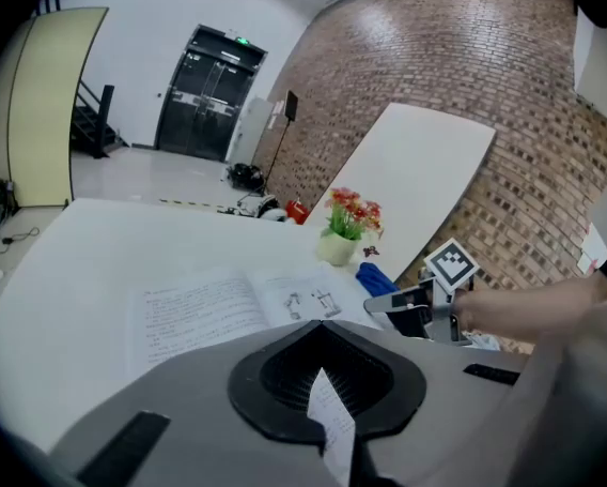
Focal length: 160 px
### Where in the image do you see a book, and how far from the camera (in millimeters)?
(x=219, y=306), 207 mm

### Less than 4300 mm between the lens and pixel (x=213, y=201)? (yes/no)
Yes.

